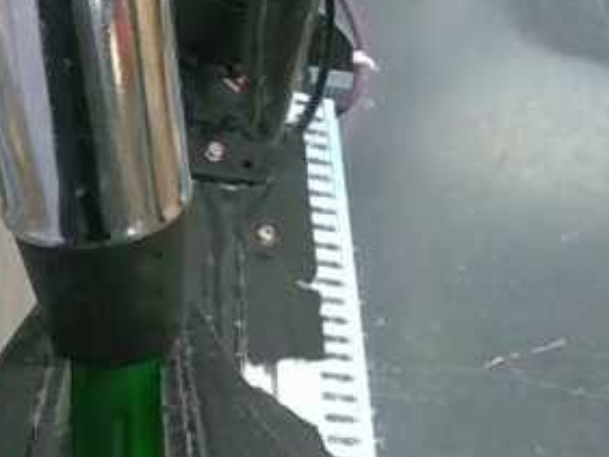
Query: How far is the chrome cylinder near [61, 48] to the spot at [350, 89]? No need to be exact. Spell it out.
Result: Five hundred fifteen millimetres.
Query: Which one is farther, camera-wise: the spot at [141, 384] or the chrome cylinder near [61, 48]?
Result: The spot at [141, 384].
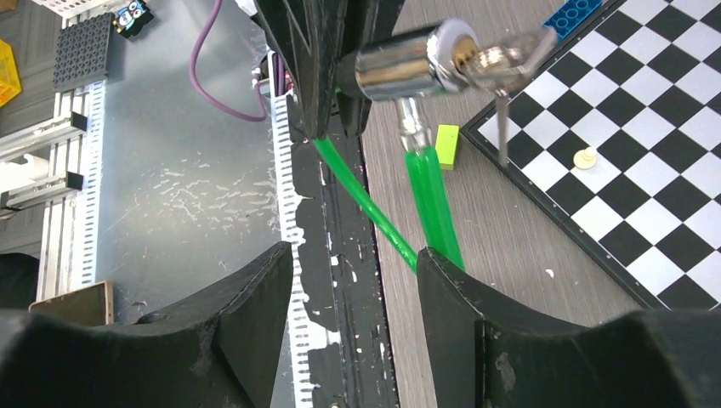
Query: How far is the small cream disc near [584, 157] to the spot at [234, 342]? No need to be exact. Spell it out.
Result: Four hundred twenty-one millimetres.
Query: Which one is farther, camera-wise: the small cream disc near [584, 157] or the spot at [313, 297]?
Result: The spot at [313, 297].
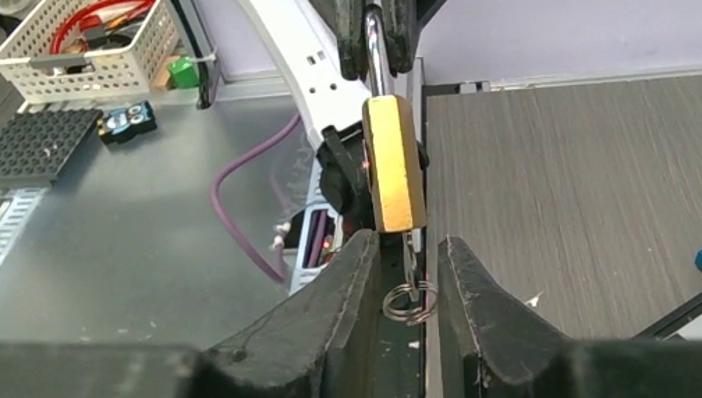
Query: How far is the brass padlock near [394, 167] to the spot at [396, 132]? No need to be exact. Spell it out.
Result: Eight millimetres.
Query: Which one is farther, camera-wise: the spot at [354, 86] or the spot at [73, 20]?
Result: The spot at [73, 20].
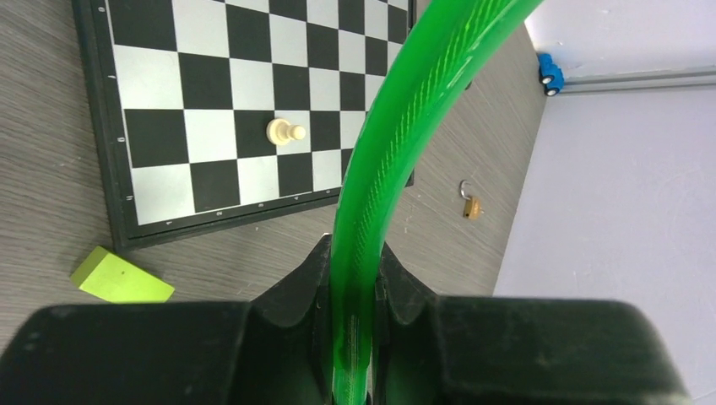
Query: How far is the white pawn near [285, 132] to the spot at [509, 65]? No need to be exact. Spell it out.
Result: Five hundred thirty-seven millimetres.
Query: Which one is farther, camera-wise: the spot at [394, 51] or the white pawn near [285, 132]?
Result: The spot at [394, 51].
